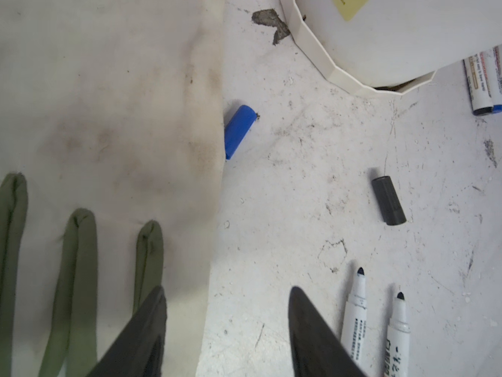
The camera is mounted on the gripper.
After mirroring the image top-to-bottom, on which side of the gripper, right or left, would the soiled cream glove sit? -> left
If the image is split into two equal columns numbered 0 and 1 from the left, which holds the loose black cap seen at x=388, y=200, column 0 or column 1? -> column 1
If a bug swapped left and right in a detector, which object would it wrongly call the right one, the soiled cream glove or the loose black cap seen at x=388, y=200? -> the soiled cream glove
